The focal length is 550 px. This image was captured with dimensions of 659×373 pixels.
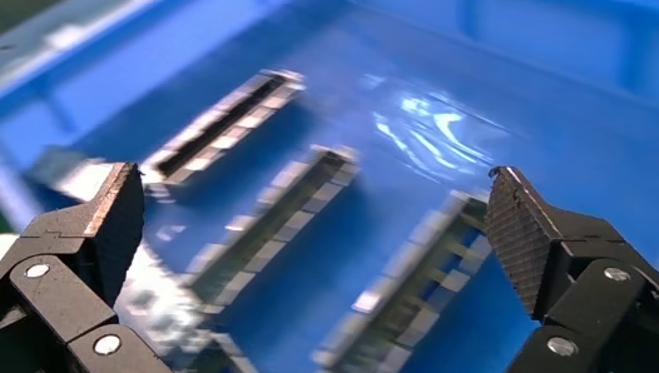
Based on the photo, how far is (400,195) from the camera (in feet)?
1.173

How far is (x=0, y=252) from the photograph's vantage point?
0.740m

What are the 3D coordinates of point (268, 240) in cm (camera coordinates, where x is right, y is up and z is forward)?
(-3.7, -3.2, 32.8)

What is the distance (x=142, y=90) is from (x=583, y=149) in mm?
351

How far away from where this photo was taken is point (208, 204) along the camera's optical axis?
14.56 inches

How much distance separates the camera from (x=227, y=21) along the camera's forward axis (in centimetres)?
51.1

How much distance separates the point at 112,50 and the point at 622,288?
1.429 ft

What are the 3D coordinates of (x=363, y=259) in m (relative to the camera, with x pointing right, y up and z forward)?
(0.019, -0.042, 0.327)

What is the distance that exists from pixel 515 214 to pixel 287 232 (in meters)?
0.206

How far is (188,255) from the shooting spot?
1.123 ft

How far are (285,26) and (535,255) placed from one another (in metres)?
0.428

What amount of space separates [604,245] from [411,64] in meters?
0.349

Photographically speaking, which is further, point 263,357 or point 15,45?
point 15,45

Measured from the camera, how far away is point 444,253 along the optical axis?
0.303 metres

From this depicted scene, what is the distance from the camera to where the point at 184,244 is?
348 mm

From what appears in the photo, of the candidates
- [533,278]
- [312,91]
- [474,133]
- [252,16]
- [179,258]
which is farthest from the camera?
[252,16]

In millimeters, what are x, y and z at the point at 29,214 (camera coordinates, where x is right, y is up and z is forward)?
(-175, -17, 307)

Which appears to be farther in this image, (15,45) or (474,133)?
(15,45)

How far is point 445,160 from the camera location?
373 mm

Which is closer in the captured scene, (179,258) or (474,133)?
(179,258)

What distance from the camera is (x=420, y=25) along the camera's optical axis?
1.586 ft

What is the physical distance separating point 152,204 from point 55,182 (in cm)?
6.8

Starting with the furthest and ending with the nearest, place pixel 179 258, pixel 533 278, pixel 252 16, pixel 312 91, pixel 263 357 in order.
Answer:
pixel 252 16, pixel 312 91, pixel 179 258, pixel 263 357, pixel 533 278
